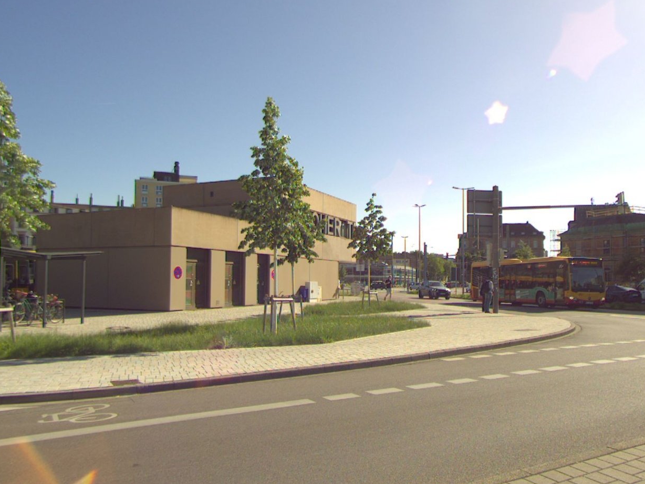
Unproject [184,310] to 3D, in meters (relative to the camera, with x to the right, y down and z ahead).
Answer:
(-5.89, 2.81, 22.15)

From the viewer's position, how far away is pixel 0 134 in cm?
1178

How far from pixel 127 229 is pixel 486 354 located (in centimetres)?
1927

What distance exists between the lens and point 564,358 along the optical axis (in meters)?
9.31

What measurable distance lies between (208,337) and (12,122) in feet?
21.4

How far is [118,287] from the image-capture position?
2444 cm

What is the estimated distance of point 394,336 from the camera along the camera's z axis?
1245 centimetres

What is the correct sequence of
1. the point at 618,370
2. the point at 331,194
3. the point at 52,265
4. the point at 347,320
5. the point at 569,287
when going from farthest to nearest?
1. the point at 331,194
2. the point at 569,287
3. the point at 52,265
4. the point at 347,320
5. the point at 618,370

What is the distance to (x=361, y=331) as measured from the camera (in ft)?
46.0

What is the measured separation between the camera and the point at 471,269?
1618 inches

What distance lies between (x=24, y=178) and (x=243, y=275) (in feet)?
56.9

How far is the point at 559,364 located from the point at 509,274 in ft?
102

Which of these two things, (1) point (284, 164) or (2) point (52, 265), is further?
(2) point (52, 265)

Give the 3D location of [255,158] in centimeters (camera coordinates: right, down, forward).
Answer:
(-170, -204, 1329)

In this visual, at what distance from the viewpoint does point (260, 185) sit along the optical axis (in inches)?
553

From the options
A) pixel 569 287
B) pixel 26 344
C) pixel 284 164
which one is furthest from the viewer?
pixel 569 287

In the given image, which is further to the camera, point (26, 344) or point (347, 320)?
point (347, 320)

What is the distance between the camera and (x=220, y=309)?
23451mm

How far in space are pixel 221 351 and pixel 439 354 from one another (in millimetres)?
4249

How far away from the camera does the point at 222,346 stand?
11.0 m

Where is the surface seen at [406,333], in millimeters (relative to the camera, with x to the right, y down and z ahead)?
(2197, 2281, 13319)

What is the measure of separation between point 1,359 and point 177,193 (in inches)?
1036

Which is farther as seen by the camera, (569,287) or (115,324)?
(569,287)
